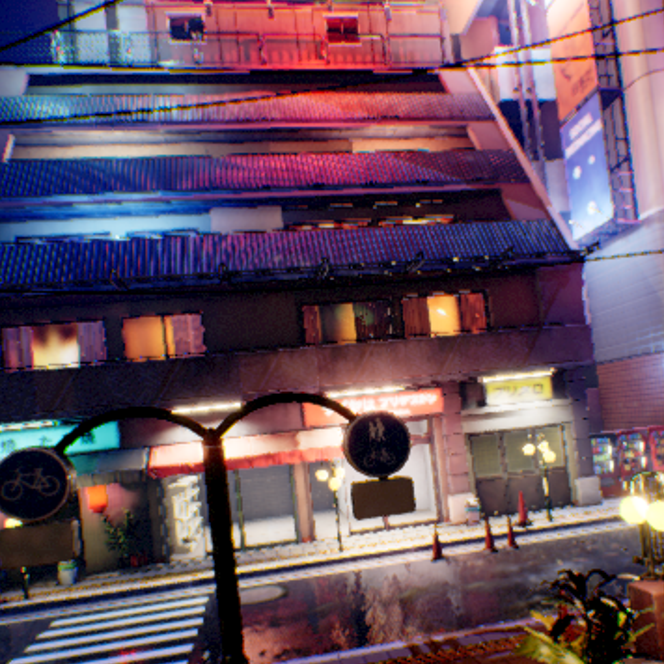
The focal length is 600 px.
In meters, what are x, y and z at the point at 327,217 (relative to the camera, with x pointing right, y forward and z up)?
(-0.09, 19.95, 3.59)

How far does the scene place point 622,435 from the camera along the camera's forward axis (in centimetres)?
1838

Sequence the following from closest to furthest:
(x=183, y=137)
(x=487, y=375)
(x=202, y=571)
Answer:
1. (x=202, y=571)
2. (x=487, y=375)
3. (x=183, y=137)

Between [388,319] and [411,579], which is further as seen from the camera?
[388,319]

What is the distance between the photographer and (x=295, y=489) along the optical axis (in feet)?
55.3

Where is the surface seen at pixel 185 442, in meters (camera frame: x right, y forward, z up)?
(-3.98, 16.43, -3.13)

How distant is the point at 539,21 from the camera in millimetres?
26389

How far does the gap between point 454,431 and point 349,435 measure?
12903 mm

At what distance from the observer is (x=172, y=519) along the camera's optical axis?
1737cm

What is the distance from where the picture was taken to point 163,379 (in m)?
15.5

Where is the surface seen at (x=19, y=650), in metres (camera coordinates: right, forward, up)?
(-5.76, 10.83, -5.92)

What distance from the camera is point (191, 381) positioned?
1554 centimetres

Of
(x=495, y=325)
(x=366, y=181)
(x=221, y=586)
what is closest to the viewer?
(x=221, y=586)

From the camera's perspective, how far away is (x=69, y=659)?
9.98 meters

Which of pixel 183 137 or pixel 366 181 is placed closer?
pixel 366 181

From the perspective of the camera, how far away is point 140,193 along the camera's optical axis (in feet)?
60.5

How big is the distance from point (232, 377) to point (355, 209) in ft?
24.9

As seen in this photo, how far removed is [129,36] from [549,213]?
1647 centimetres

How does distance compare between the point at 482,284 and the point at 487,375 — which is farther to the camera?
the point at 482,284

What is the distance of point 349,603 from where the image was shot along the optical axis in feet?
36.5

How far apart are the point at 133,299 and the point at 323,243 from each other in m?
5.45

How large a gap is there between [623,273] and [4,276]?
763 inches

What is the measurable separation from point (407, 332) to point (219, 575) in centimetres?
1415
